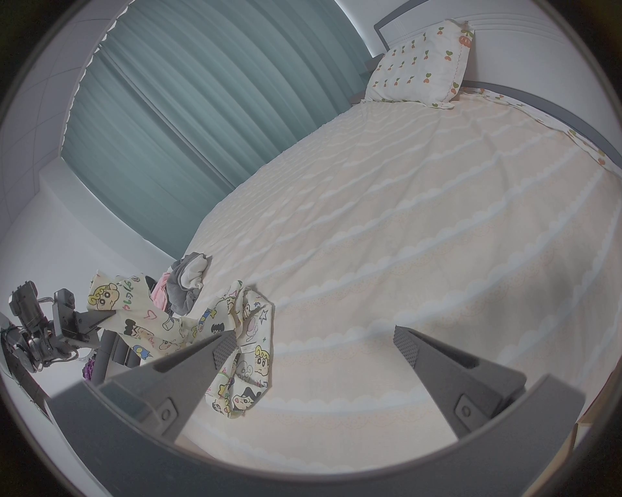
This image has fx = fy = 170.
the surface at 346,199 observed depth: 0.33 m.
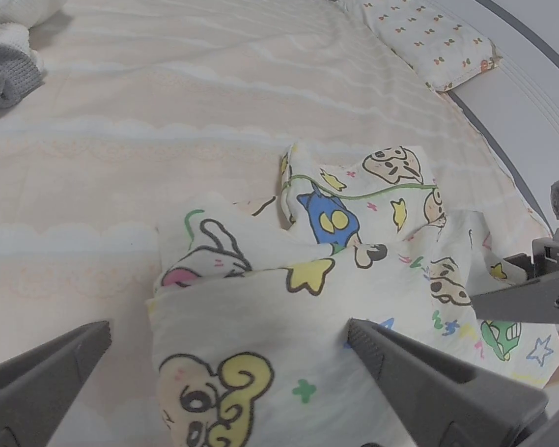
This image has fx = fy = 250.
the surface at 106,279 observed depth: 0.09 m.
